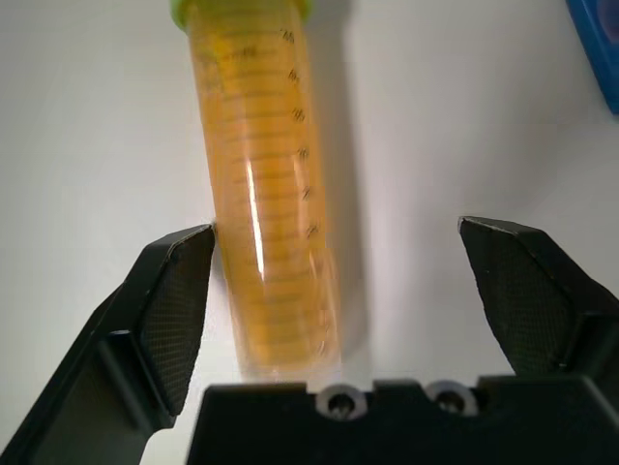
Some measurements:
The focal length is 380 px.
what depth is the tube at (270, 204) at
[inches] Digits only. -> 3.7
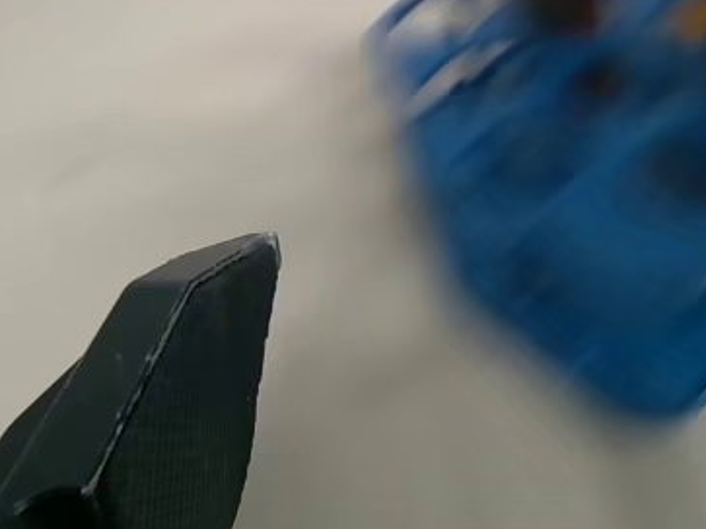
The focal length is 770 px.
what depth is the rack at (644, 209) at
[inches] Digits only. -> 5.9
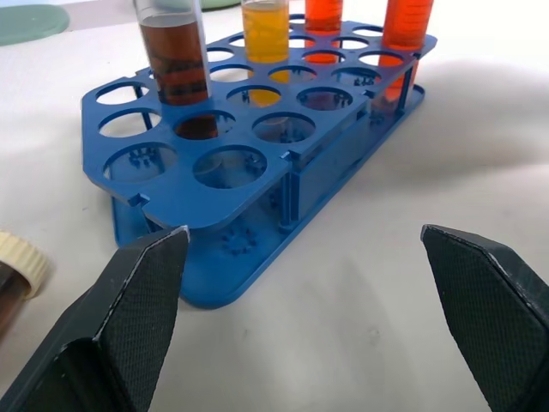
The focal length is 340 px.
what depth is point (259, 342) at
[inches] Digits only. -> 4.8
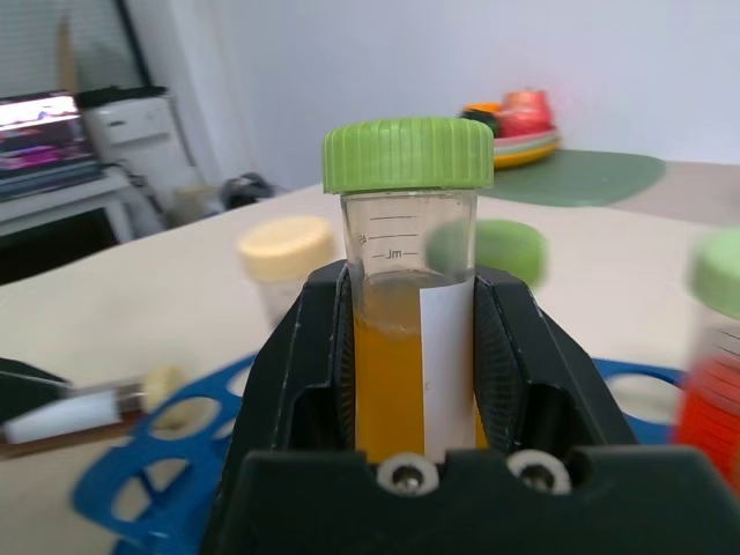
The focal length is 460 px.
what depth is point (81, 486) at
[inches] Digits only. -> 6.1
